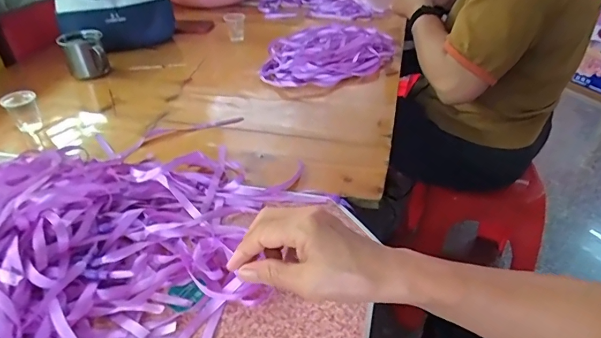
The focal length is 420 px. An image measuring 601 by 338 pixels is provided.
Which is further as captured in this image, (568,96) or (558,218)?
(568,96)

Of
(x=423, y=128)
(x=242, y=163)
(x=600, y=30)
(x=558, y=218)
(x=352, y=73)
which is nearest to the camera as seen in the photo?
(x=242, y=163)

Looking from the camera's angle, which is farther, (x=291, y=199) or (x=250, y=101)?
(x=250, y=101)

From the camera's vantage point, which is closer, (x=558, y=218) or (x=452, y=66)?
(x=452, y=66)

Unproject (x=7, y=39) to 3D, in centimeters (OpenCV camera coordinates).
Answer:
(-63.0, -27.8, 90.8)

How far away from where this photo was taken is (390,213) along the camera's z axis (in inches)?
50.67

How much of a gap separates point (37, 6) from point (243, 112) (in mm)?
621

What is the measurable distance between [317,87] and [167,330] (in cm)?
52.0

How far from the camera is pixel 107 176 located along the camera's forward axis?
0.533 metres

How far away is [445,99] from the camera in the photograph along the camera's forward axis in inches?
29.56

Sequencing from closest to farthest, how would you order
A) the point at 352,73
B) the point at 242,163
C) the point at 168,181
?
1. the point at 168,181
2. the point at 242,163
3. the point at 352,73

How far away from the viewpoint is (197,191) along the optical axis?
0.544 meters

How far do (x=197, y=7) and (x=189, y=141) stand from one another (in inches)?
28.70

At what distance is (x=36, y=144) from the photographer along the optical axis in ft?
2.276

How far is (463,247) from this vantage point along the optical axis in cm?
136.3

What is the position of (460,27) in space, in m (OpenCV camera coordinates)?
(0.273, -0.241, 0.718)

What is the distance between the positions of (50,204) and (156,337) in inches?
6.96

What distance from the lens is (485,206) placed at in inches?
37.97

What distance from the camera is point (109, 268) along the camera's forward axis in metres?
0.434

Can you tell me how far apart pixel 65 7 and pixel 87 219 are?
0.645m

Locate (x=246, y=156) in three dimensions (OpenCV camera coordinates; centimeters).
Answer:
(-7.8, -1.8, 61.5)

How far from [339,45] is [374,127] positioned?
33.4 cm

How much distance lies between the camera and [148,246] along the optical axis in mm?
462
